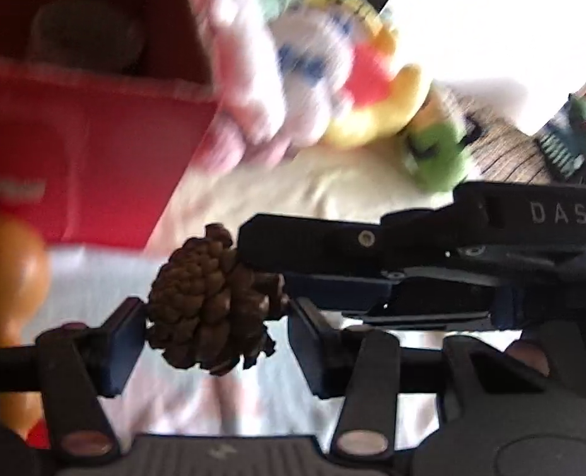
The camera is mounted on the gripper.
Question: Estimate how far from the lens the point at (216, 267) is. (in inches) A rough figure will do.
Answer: About 6 inches.

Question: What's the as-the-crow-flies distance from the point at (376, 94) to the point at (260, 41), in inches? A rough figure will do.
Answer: About 7 inches.

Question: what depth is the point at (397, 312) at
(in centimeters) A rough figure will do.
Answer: About 19 centimeters.

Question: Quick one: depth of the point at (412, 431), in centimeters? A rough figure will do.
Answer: About 31 centimeters.

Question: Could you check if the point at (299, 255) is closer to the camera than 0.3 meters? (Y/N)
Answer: Y.

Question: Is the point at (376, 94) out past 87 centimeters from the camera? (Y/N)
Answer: N.

